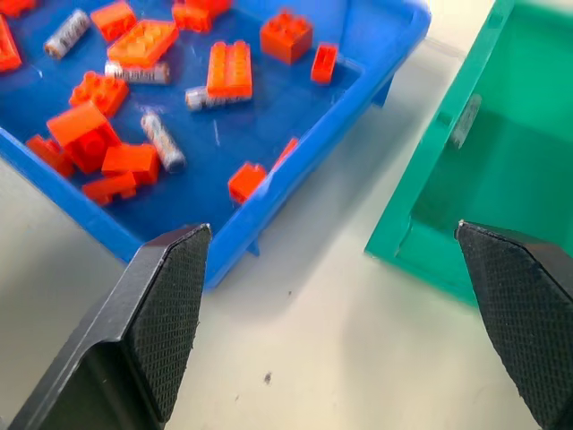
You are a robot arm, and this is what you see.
Give me the range from the camera to pixel <192, 284>. It's about 8.5 cm away.
How far does pixel <274, 26> lie from the point of view of this shot? Approximately 26.8 cm.
Camera-to-pixel <21, 263> range? I'd say 20.1 cm.
Compare pixel <79, 71> with pixel <326, 211>: which one is closer to the camera? Pixel <326, 211> is the nearer one.
Which one is more in the foreground, pixel <343, 260> or pixel <42, 173>? Pixel <42, 173> is nearer the lens.
